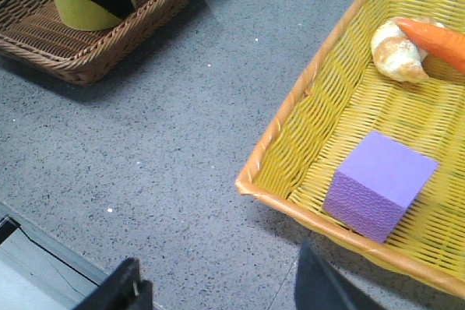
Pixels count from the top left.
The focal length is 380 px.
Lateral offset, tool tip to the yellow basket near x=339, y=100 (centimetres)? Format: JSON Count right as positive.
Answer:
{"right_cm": 13.4}
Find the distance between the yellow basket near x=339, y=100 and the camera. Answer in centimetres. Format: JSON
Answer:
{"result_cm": 42.9}
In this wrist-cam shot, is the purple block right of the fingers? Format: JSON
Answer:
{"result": true}
